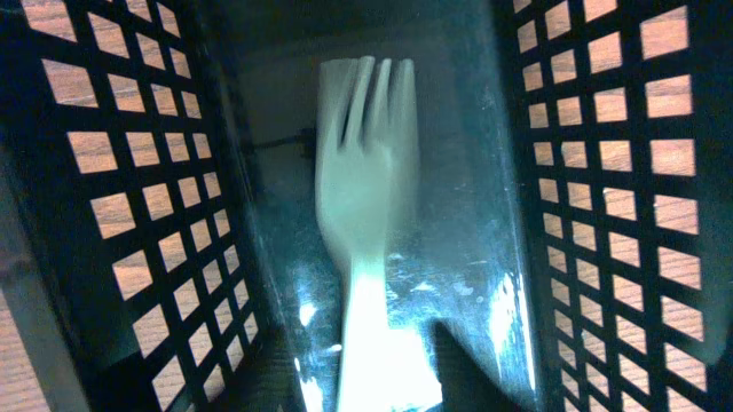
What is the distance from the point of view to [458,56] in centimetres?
13.4

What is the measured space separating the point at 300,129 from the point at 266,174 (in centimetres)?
2.1

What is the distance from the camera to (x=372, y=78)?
0.132 metres

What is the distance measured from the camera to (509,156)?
141 millimetres

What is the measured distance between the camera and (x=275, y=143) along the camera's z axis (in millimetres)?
136

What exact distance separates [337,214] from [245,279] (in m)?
0.044

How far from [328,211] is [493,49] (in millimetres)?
83

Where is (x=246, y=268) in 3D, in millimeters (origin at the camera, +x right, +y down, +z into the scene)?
(-46, 23, 141)

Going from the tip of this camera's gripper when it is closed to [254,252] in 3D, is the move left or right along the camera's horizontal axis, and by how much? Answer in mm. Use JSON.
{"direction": "left", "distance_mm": 43}

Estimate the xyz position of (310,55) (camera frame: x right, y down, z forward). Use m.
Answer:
(-0.021, -0.054, 0.133)

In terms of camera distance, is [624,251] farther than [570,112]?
Yes

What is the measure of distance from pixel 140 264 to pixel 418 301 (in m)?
0.111

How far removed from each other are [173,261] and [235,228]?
1.23 inches

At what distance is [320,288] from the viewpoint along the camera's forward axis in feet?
0.484

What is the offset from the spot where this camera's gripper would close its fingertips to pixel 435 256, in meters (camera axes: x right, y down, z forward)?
(0.027, -0.014, 0.052)

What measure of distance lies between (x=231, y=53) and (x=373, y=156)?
2.46 inches

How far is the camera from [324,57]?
0.437 feet

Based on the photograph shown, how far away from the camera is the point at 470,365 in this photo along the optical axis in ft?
0.221

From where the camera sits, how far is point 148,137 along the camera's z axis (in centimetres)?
13.6

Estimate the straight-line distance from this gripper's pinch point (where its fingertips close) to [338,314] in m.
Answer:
0.056

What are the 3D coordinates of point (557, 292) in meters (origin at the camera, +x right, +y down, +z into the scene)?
(0.070, 0.032, 0.138)

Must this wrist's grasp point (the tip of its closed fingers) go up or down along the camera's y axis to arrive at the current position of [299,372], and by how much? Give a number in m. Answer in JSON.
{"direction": "down", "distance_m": 0.035}

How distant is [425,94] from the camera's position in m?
0.136
